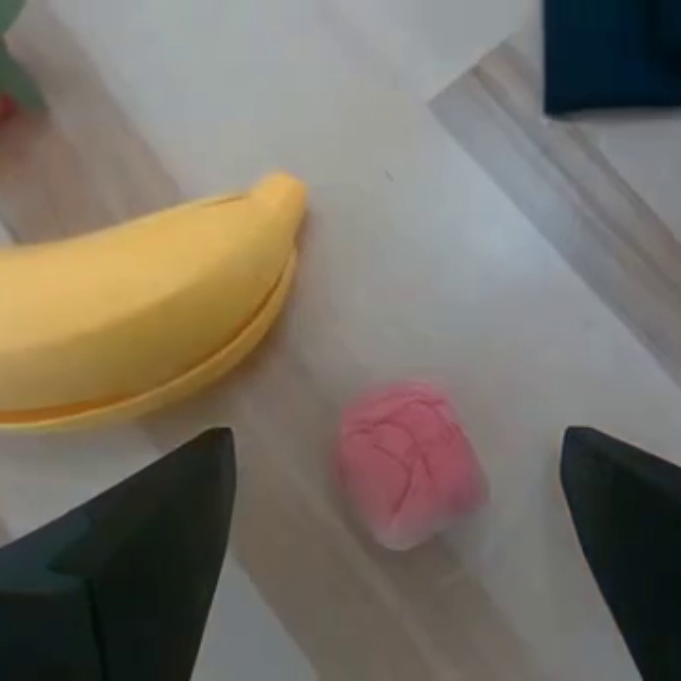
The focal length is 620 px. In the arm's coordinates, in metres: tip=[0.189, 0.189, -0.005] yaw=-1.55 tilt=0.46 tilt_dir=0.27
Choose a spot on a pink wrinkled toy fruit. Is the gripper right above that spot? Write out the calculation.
Pink wrinkled toy fruit: pixel (409, 471)
Where the gripper would land: (404, 446)
Error right in the image: about 0.001 m
Error up in the image: about -0.005 m
Image right, in the arm's axes = (cos(yaw), sin(yaw)) = (cos(-1.55), sin(-1.55)) = (0.021, -1.000)
Image up, in the arm's axes = (-sin(yaw), cos(yaw)) = (1.000, 0.021)
Move = error right * image right + error up * image up = 0.001 * (0.021, -1.000) + (-0.005) * (1.000, 0.021) = (-0.005, -0.001) m
New position = tip + move = (0.189, 0.189) + (-0.005, -0.001) = (0.184, 0.188) m
Length of the move = sqrt((-0.005)^2 + (-0.001)^2) = 0.005 m
Lined up (within 0.02 m)? 0.005 < 0.02, so yes
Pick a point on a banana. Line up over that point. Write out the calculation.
Banana: pixel (57, 333)
Where the gripper would land: (404, 446)
Error right in the image: about -0.057 m
Error up in the image: about 0.019 m
Image right, in the arm's axes = (cos(yaw), sin(yaw)) = (cos(-1.55), sin(-1.55)) = (0.021, -1.000)
Image up, in the arm's axes = (-sin(yaw), cos(yaw)) = (1.000, 0.021)
Move = error right * image right + error up * image up = -0.057 * (0.021, -1.000) + 0.019 * (1.000, 0.021) = (0.018, 0.057) m
New position = tip + move = (0.189, 0.189) + (0.018, 0.057) = (0.207, 0.246) m
Length of the move = sqrt(0.018^2 + 0.057^2) = 0.060 m
Already lined up (within 0.02 m)? 0.060 >= 0.02, so no
